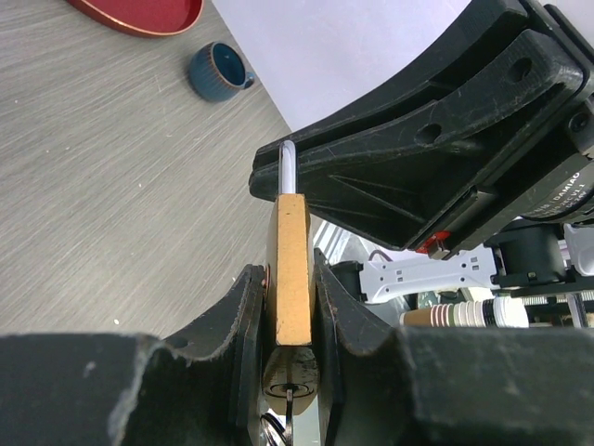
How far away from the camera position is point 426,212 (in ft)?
0.51

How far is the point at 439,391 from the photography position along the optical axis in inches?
1.33

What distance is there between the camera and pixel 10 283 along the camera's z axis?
345mm

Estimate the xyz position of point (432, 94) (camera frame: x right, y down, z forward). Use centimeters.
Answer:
(4.9, -4.7, 13.1)

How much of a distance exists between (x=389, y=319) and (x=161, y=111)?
718 millimetres

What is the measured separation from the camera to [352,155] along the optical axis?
0.451 feet

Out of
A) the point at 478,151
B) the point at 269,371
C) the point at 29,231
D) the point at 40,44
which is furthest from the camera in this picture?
the point at 40,44

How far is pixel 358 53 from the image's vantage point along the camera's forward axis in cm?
68.0

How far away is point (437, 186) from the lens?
147mm

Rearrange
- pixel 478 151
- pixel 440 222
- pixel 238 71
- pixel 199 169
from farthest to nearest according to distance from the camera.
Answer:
pixel 238 71, pixel 199 169, pixel 440 222, pixel 478 151

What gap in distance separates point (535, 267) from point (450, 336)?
51.6 cm

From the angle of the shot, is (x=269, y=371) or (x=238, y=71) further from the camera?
(x=238, y=71)

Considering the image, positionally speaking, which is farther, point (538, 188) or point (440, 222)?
point (440, 222)

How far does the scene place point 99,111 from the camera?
453mm

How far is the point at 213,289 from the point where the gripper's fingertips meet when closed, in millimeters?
405

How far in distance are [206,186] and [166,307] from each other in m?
0.19

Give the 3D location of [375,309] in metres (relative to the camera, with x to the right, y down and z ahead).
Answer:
(0.188, 0.206, 0.883)

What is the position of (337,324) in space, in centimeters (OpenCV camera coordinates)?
(0.9, 2.3, 8.6)

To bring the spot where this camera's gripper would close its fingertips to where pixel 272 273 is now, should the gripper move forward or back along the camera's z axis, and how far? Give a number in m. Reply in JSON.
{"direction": "back", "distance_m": 0.038}

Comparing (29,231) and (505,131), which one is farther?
(29,231)

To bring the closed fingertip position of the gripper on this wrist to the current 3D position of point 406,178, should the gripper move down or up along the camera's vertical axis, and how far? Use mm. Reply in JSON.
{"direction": "up", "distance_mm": 37}

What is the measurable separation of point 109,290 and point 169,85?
31.6 cm

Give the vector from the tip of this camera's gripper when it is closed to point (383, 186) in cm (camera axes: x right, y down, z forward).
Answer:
(4.0, -3.5, 0.6)

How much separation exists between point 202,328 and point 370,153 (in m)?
0.09

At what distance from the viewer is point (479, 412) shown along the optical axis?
30mm

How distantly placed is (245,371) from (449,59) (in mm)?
120

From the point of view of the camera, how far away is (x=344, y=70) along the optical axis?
70.8 centimetres
